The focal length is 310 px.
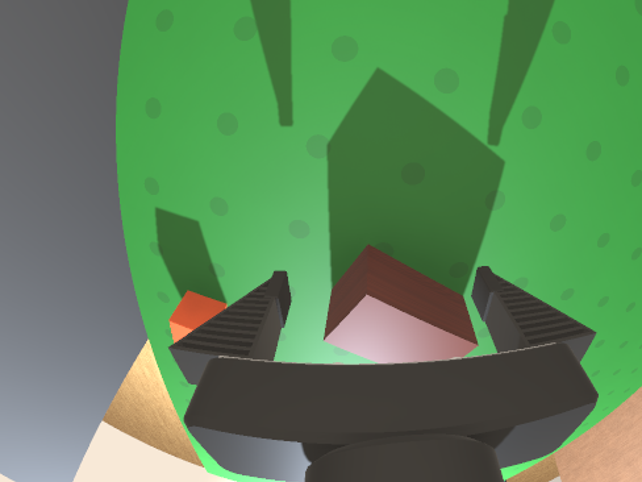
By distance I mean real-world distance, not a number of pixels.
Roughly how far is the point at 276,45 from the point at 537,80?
0.404ft

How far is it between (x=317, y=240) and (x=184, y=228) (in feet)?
0.275

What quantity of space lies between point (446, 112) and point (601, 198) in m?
0.115

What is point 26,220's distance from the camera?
1.115ft

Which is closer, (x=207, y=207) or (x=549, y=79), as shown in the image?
(x=549, y=79)

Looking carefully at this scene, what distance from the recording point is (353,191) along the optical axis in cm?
15.3

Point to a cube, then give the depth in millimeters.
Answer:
(192, 314), 196 millimeters

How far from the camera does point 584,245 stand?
0.148 m

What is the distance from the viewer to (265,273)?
0.190 m

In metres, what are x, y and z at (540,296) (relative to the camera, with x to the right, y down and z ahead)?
(0.147, 0.042, 0.174)

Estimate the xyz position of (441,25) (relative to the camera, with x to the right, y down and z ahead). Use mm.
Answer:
(49, -92, 103)

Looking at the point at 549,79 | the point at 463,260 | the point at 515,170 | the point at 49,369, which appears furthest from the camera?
the point at 49,369

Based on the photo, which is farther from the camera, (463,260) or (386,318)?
(463,260)

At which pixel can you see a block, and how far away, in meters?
(396,314), 0.139 meters

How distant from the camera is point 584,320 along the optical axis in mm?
182

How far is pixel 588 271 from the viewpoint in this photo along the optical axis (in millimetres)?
157

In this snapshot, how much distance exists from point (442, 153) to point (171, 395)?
1.292 ft

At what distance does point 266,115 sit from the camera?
0.138 meters

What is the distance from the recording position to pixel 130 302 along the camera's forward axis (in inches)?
28.96
